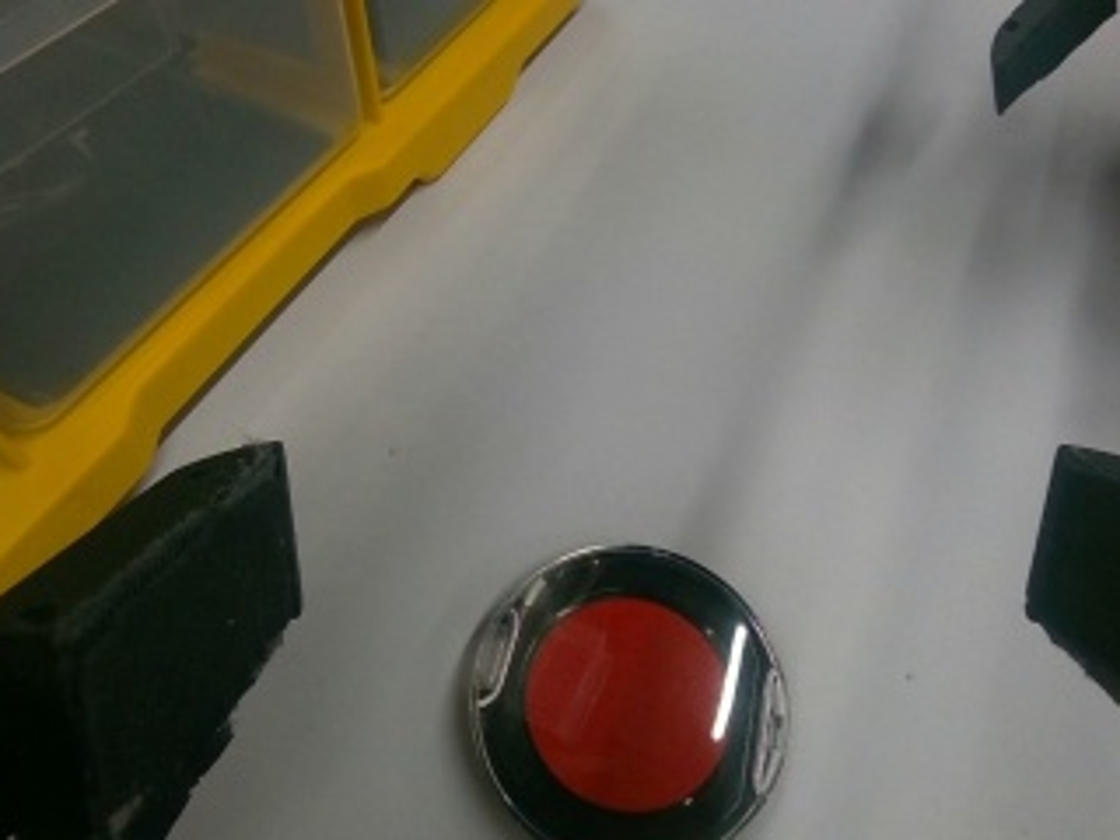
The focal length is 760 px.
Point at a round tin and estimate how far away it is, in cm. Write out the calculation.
Pixel: (624, 701)
Edges: (470, 693), (785, 693)
Apparent size = 785 - 470 = 315 px
True size ~ 6.4 cm
Distance from the camera = focal length * true size / apparent size = 760 * 6.4 / 315 = 15.4 cm
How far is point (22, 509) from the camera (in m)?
0.141
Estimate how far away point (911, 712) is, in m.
0.163
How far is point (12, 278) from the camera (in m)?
0.129
